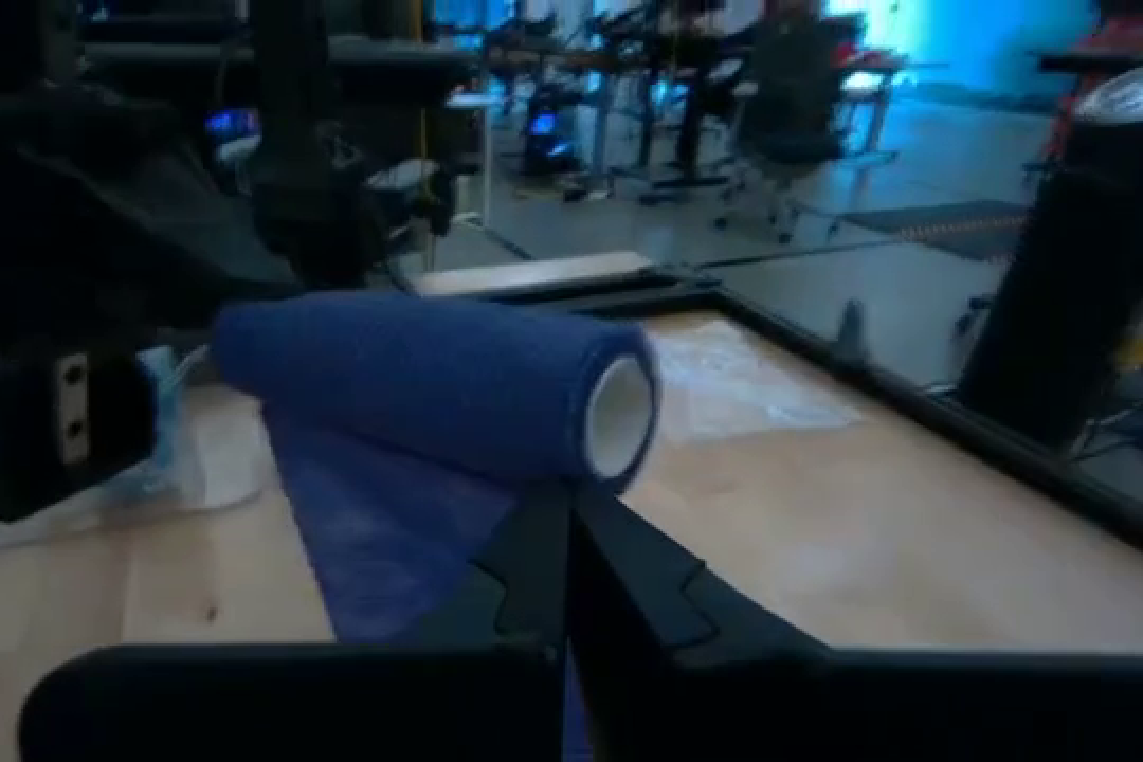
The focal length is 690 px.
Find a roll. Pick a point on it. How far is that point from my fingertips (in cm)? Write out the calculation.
Where the fingertips would meet: pixel (564, 500), depth ≈ 10.9 cm
Roll: pixel (502, 390), depth ≈ 11.0 cm
Ahead = object depth - fingertip depth = 11.0 - 10.9 = 0.1 cm
Right of the fingertips ≈ -1.0 cm
Down from the fingertips ≈ -1.7 cm
Straight-line distance = sqrt(ahead^2 + right^2 + down^2) = sqrt(0.1^2 + (-1.0)^2 + (-1.7)^2) = 2.0 cm
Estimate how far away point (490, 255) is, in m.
3.346
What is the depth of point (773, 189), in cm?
403.2
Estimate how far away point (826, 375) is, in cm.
55.4
